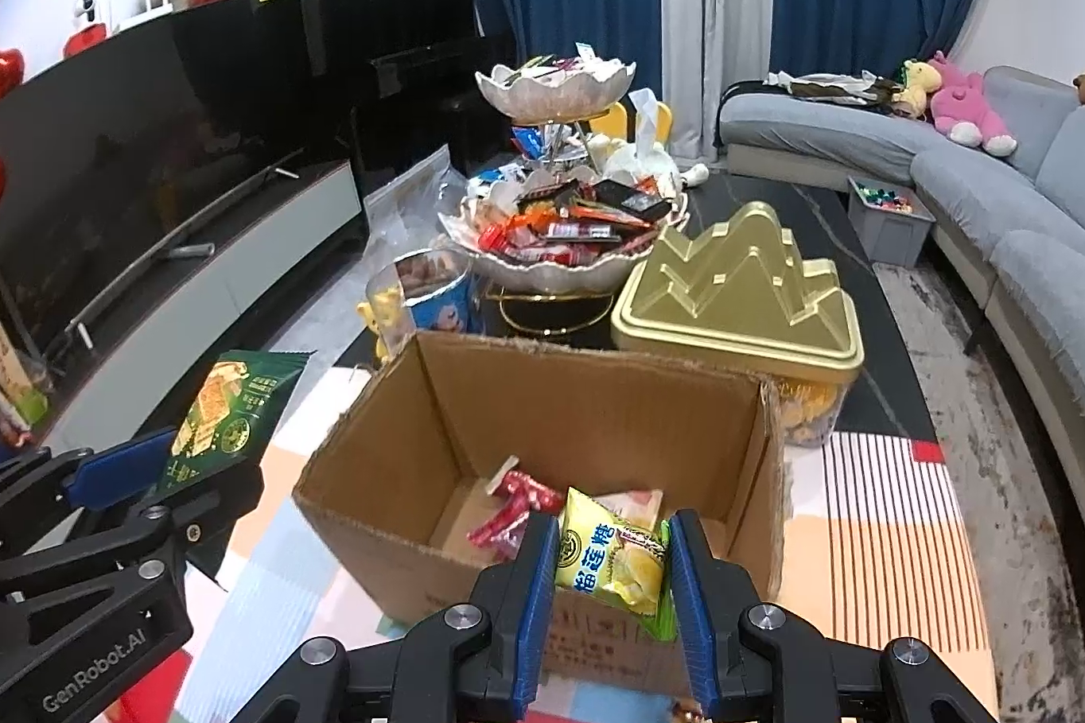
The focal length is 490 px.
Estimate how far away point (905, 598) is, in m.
0.297
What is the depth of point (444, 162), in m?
0.594
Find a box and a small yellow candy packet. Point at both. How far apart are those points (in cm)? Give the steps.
Box: at (390, 488), depth ≈ 29.2 cm
Small yellow candy packet: at (612, 560), depth ≈ 10.3 cm
Difference in the image plane ≈ 14.6 cm
Depth difference = 29.2 - 10.3 = 18.9 cm
Straight-line distance = √(difference in the image plane² + depth difference²) = √(14.6² + 18.9²) = 23.9 cm
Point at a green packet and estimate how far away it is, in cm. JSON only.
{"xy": [240, 402], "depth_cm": 13.4}
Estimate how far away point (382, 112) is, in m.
1.443
